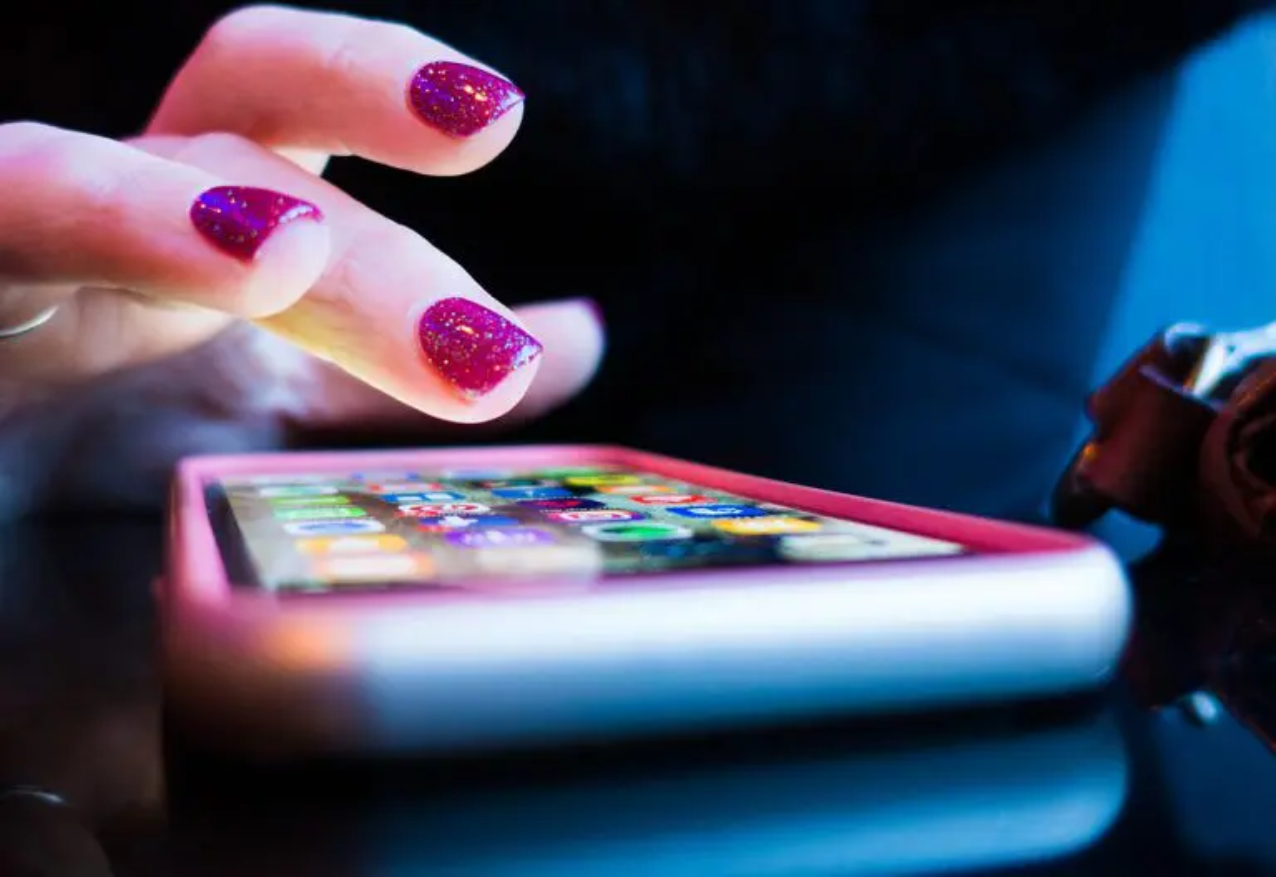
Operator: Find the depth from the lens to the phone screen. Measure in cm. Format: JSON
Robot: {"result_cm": 15.3}
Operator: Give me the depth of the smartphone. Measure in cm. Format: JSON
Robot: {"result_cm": 11.9}
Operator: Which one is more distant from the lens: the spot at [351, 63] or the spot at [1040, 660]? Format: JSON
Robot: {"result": "spot at [351, 63]"}
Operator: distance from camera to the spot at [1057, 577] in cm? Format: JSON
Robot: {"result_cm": 12.8}
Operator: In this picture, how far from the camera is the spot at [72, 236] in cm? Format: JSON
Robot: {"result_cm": 16.7}
